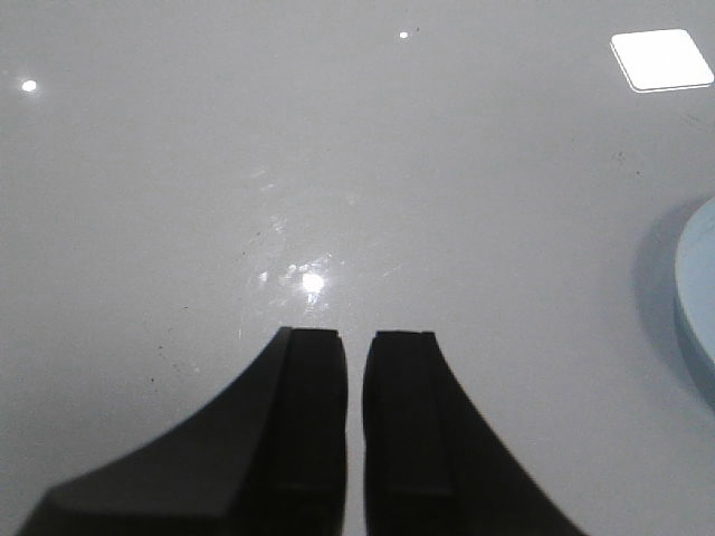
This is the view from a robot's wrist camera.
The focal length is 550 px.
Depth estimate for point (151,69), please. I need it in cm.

roughly 48.3 centimeters

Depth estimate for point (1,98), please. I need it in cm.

roughly 47.1 centimeters

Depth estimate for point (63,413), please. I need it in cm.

roughly 32.1 centimeters

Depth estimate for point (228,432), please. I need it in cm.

roughly 7.7 centimeters

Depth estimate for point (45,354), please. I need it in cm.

roughly 34.1 centimeters

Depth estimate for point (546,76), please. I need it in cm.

roughly 45.6 centimeters

